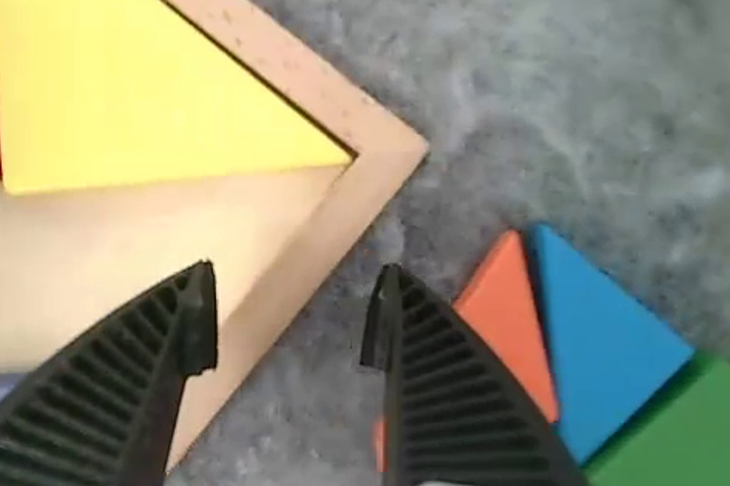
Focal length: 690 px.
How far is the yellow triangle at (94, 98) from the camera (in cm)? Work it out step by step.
Real size: about 4.8 cm
Opposite edges: (16, 193), (169, 7)
Size in pixels = sqrt((169 - 16)^2 + (193 - 7)^2) = 241 px
Distance = focal length * real size / size in pixels = 690 * 4.8 / 241 = 13.7 cm
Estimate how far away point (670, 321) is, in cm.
13.6
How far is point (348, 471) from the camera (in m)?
0.141
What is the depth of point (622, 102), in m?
0.138
